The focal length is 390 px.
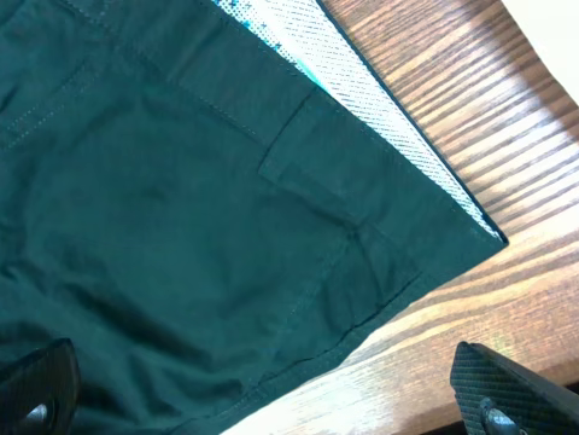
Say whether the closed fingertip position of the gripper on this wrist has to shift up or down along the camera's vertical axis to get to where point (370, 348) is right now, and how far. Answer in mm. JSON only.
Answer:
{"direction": "down", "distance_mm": 49}

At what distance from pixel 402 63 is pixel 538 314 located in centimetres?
16.6

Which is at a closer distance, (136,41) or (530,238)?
(136,41)

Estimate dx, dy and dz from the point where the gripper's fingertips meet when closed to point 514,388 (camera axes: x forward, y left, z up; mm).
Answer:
(-20, -46, 2)

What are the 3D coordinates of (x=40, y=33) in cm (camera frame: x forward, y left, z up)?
(17.8, 11.7, 8.7)

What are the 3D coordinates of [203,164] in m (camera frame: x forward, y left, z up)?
(0.201, 0.045, 0.027)

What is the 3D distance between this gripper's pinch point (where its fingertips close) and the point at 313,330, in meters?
0.15

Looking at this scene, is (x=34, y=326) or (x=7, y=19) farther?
(x=34, y=326)

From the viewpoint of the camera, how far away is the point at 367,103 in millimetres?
182

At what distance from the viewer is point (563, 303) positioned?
22.6 cm

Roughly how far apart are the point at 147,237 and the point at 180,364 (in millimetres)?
94

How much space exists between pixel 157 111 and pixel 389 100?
0.366 ft

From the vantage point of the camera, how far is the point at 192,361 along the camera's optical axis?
25.9cm

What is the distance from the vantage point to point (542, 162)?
191mm

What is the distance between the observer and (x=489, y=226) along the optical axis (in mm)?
195

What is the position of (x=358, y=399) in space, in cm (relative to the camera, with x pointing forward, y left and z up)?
(27.4, -4.8, -12.6)

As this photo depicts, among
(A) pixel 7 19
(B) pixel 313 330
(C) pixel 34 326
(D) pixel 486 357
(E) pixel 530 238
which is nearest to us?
(D) pixel 486 357

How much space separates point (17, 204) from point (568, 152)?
293mm

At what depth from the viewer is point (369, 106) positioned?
0.18 m

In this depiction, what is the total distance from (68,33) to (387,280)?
7.97 inches

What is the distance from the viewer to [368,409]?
0.28 m

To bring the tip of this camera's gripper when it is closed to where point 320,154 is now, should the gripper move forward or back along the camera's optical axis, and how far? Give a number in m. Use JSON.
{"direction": "forward", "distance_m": 0.099}

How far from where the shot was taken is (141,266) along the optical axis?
0.23m

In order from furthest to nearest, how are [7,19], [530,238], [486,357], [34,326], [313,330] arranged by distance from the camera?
[34,326]
[313,330]
[530,238]
[7,19]
[486,357]

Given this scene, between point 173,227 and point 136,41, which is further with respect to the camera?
point 173,227

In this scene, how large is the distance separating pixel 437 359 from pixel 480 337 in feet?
0.10

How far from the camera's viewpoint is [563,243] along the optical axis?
209mm
